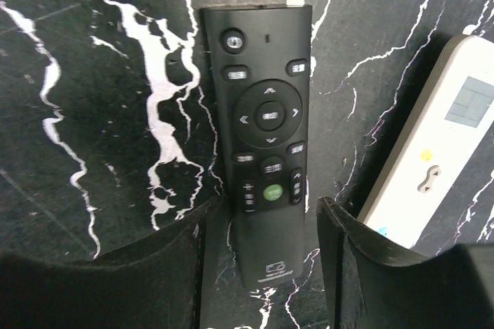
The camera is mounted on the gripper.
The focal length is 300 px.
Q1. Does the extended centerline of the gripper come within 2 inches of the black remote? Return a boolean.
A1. False

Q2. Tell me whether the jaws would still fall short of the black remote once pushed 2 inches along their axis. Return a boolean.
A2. False

